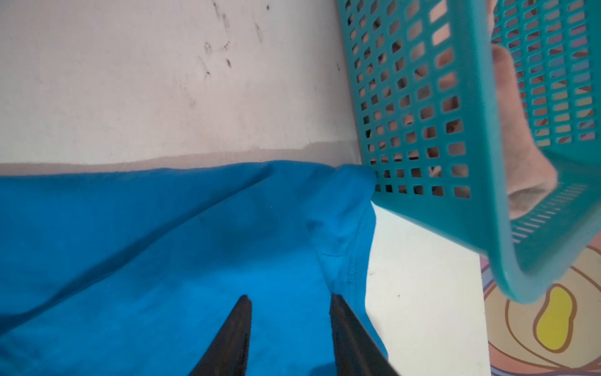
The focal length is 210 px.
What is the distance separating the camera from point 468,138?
3.76 inches

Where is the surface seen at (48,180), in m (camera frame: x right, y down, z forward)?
(-0.115, -0.003, 0.101)

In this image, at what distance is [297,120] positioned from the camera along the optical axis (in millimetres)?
162

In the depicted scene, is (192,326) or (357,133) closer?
(192,326)

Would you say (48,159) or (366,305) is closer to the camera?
(48,159)

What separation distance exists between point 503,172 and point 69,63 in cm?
21.0

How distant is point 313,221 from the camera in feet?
0.502

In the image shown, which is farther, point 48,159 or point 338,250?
point 338,250

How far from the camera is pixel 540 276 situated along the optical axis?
10.1 centimetres

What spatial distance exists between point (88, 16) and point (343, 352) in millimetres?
193

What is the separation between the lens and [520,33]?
0.227m

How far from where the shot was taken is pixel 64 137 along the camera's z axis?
10.7 centimetres

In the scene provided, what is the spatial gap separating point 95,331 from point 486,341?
0.419 m

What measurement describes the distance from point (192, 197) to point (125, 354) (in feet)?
0.279

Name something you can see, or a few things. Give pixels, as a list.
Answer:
- turquoise mesh basket [423, 97]

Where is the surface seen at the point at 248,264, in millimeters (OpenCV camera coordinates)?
(-26, 46, 134)

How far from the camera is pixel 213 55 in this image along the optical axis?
137mm

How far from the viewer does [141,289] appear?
113 mm
